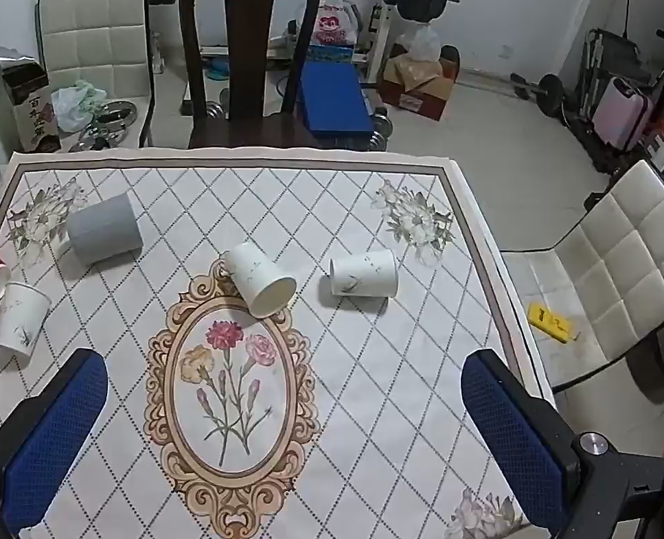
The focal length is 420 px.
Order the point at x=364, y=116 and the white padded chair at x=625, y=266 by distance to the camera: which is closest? The white padded chair at x=625, y=266.
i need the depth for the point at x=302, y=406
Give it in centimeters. 52.1 centimeters.
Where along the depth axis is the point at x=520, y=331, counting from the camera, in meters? 0.648 meters.
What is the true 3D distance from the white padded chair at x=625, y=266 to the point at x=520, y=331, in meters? 0.593 meters.
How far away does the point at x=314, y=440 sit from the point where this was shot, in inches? 19.6 inches.
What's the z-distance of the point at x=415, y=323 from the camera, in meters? 0.622 meters.
